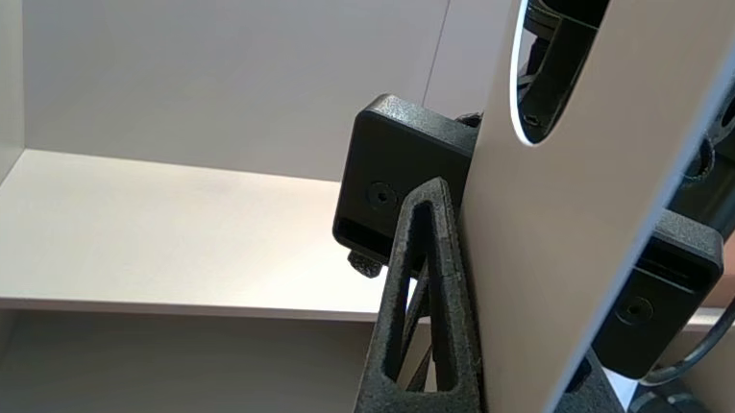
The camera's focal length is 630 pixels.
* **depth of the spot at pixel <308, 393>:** 49 inches
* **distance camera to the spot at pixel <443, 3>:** 44 inches
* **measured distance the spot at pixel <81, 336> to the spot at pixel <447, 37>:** 35 inches
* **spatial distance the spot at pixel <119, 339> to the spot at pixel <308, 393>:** 15 inches
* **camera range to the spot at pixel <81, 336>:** 47 inches
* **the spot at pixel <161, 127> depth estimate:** 45 inches
